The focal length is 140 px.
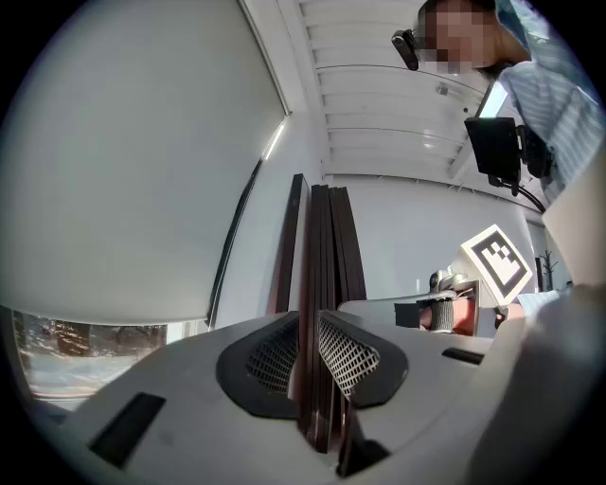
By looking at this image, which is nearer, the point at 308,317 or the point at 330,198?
the point at 308,317

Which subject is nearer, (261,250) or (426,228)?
(261,250)

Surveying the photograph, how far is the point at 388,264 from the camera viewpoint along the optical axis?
1.566 metres

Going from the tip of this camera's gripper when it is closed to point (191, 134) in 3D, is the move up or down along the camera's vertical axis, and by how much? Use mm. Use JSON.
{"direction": "up", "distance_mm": 521}

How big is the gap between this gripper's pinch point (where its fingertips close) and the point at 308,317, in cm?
69.3

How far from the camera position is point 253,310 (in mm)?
620

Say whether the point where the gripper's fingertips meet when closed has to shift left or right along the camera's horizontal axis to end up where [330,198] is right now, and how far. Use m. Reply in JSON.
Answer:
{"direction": "right", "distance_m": 0.160}

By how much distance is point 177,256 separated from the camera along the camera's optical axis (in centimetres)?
48.1

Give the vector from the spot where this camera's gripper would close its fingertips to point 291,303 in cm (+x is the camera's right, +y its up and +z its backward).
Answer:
(-8.1, -25.1, -55.3)

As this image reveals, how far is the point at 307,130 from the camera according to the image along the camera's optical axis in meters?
1.139

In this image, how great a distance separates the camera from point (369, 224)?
5.926 ft

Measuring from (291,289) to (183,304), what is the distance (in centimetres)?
52.0

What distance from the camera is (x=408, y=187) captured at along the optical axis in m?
1.844

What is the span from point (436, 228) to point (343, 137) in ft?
5.766

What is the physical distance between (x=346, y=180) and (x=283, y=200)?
1731 mm

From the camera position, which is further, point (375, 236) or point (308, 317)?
point (375, 236)

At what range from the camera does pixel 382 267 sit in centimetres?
157.9

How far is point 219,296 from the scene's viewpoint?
677 millimetres

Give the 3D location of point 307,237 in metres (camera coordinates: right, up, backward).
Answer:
(0.007, 0.026, -0.888)

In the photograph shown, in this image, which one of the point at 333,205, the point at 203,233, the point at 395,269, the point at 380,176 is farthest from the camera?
the point at 380,176

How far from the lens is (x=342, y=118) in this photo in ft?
4.613

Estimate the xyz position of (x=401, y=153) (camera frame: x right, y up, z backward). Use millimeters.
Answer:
(1332, 1234, -1607)

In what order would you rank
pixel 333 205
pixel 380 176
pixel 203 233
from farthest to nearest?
pixel 380 176 → pixel 333 205 → pixel 203 233

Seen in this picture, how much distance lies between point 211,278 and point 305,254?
0.536 metres

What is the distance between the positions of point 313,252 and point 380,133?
1814 millimetres

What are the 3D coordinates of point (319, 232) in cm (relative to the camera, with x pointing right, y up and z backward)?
(8.2, 5.5, -86.7)

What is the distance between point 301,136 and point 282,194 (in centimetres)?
62.5
